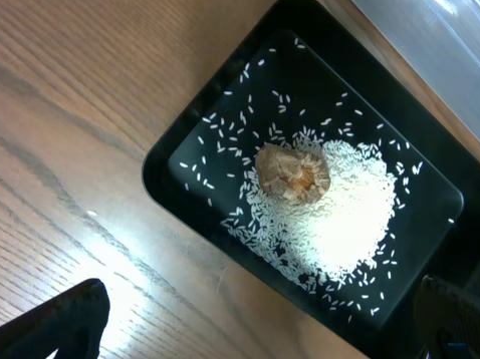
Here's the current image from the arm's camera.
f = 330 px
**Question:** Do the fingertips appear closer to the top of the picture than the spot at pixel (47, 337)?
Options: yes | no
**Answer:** yes

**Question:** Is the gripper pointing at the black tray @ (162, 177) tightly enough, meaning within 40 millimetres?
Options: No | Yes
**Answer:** No

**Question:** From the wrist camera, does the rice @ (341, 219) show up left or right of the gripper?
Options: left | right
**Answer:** right

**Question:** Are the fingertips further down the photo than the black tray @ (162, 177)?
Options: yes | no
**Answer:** yes

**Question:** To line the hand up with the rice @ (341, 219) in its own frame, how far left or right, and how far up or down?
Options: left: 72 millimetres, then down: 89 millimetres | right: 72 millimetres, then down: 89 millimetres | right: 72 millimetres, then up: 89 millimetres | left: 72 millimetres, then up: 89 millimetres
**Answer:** right: 72 millimetres, then down: 89 millimetres

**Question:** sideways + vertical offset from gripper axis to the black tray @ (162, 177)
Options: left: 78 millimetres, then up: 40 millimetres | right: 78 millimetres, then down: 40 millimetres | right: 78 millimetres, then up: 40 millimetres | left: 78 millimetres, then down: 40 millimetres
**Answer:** left: 78 millimetres, then down: 40 millimetres

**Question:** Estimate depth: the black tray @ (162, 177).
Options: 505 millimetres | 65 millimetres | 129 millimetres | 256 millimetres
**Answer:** 256 millimetres

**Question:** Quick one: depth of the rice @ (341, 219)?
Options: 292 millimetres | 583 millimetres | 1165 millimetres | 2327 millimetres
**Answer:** 292 millimetres

